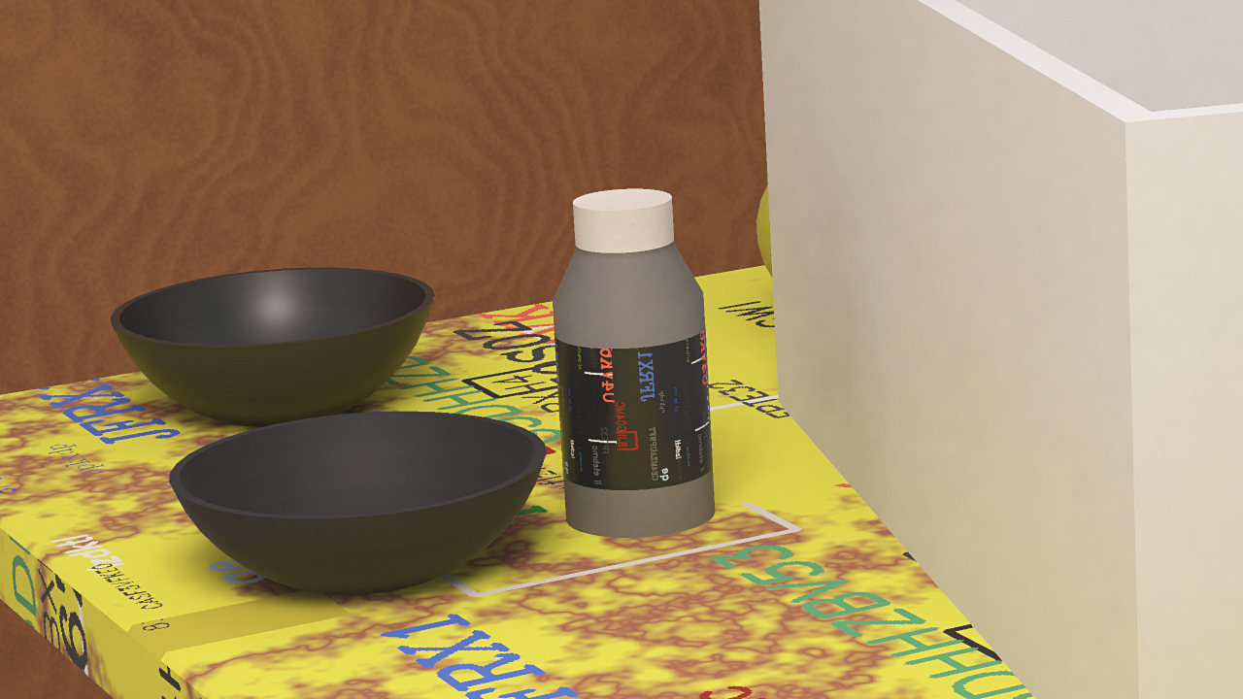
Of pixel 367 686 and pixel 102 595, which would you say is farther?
pixel 102 595

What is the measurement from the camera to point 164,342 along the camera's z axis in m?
1.27

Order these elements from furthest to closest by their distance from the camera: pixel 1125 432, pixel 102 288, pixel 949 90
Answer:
pixel 102 288
pixel 949 90
pixel 1125 432

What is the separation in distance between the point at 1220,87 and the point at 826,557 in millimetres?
262

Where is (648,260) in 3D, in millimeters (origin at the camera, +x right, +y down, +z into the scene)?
(8, -27, 1133)

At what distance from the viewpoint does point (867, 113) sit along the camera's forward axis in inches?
43.79

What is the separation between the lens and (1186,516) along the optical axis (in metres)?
0.89

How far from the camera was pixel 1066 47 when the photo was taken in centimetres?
126.4

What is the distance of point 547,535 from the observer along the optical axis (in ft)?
3.78

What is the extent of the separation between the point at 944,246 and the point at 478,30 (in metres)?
0.65

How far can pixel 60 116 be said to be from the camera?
158.3cm

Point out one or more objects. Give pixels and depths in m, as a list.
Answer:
- bottle [632,373]: 1.132 m

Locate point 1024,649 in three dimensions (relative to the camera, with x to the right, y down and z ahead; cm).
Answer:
(10.6, 7.9, 99.6)

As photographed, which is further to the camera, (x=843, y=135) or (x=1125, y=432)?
(x=843, y=135)

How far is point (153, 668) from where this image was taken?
107.3 centimetres

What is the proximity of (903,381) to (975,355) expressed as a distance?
0.09m

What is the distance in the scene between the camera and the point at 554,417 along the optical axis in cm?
128.2

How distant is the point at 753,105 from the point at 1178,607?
855 millimetres
